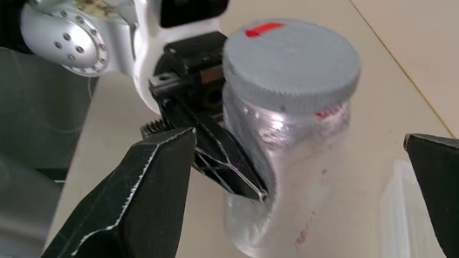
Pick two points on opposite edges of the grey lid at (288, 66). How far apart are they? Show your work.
Real size ≈ 4.6 cm
Edge pixels: (223, 66), (359, 66)
Apparent size = 359 − 223 = 136 px
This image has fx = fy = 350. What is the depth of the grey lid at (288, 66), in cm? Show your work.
Distance from the camera = focal length × real size ÷ apparent size = 350 × 4.6 ÷ 136 = 11.8 cm
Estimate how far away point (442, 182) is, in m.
0.085
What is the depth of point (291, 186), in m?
0.133
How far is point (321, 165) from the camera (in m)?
0.132
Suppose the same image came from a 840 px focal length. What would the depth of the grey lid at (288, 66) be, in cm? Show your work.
Distance from the camera = focal length × real size ÷ apparent size = 840 × 4.6 ÷ 136 = 28.4 cm
